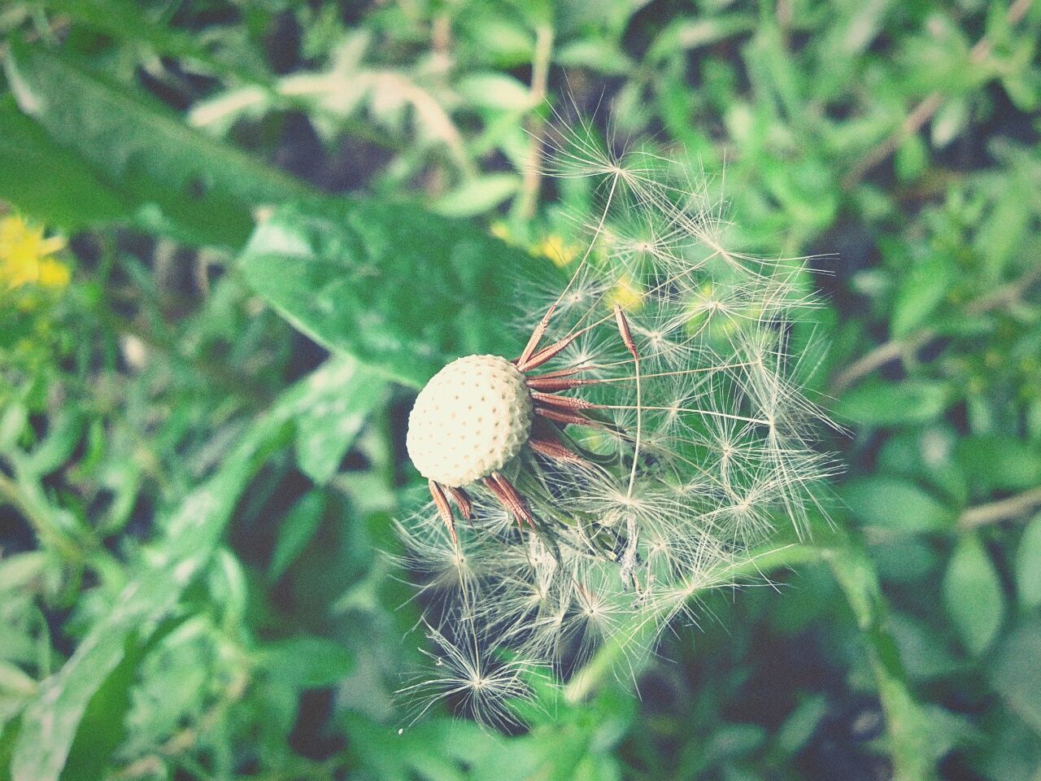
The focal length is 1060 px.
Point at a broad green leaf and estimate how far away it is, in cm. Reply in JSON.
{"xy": [391, 282], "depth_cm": 10.0}
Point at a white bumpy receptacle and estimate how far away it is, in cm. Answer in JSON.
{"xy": [469, 420], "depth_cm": 7.2}
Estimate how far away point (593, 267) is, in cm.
8.8
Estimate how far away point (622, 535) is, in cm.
7.9
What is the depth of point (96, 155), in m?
0.135
